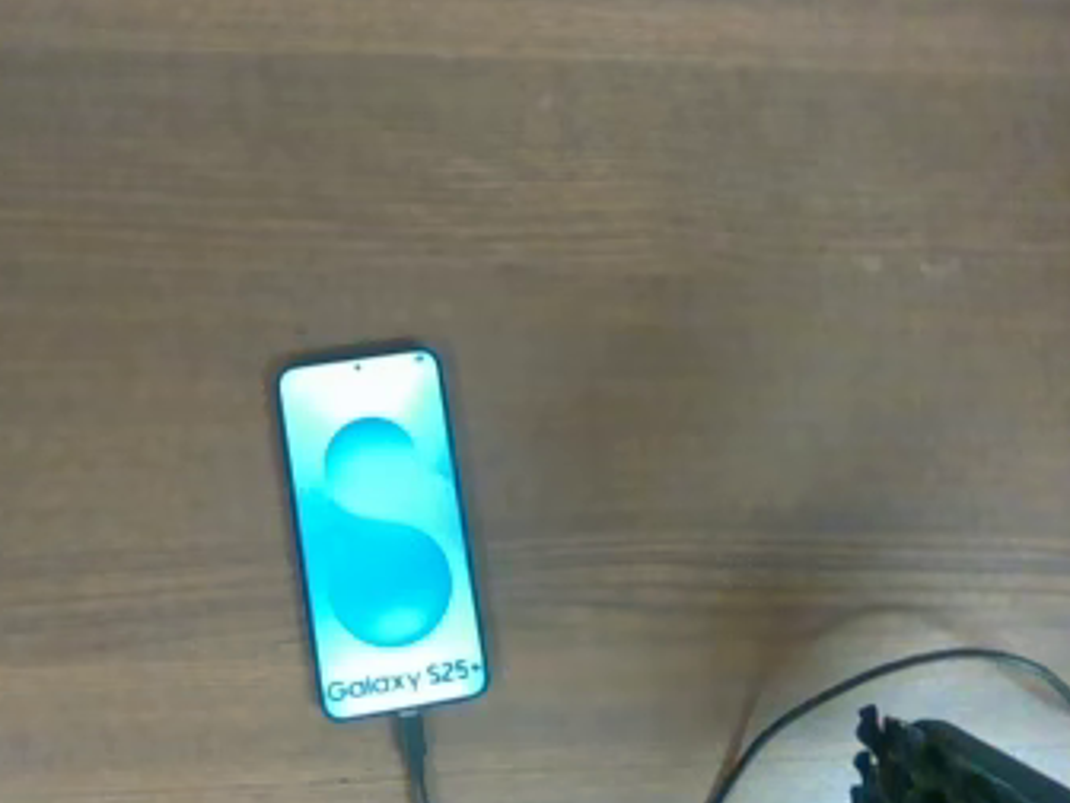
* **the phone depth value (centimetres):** 46.1
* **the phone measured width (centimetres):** 7.4
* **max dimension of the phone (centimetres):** 15.8
